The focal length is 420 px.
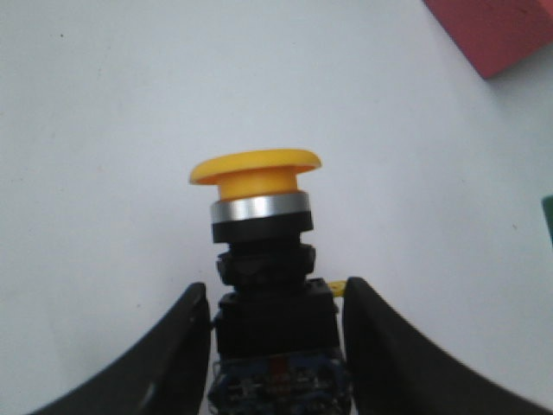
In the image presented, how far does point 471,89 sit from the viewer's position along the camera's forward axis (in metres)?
0.231

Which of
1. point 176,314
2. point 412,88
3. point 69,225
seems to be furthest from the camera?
point 412,88

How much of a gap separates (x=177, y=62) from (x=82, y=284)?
0.391 ft

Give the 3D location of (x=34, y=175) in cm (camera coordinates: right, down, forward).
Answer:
(-11.6, -1.0, 20.8)

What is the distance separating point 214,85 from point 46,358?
6.10 inches

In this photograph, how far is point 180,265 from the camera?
211 mm

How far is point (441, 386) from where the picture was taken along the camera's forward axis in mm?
67

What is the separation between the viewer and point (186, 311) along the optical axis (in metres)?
0.095

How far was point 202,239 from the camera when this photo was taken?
0.699ft

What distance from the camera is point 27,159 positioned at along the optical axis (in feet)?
0.682

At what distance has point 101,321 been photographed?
0.677 feet

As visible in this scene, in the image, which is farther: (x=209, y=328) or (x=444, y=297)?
(x=444, y=297)

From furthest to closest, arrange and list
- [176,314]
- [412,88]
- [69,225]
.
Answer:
[412,88]
[69,225]
[176,314]

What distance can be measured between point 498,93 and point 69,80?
0.735ft

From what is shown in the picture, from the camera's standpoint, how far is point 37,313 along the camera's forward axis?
20.4cm

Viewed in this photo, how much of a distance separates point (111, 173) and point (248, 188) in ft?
0.415

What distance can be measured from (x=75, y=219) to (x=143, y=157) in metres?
0.044

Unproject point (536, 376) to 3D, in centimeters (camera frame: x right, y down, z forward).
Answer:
(13.9, 9.5, 22.7)

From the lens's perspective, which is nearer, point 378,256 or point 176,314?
point 176,314

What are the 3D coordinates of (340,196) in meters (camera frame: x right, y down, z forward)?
(0.035, 0.000, 0.221)

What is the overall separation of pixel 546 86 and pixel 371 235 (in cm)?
12.9

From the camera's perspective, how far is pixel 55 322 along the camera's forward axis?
20.5 centimetres
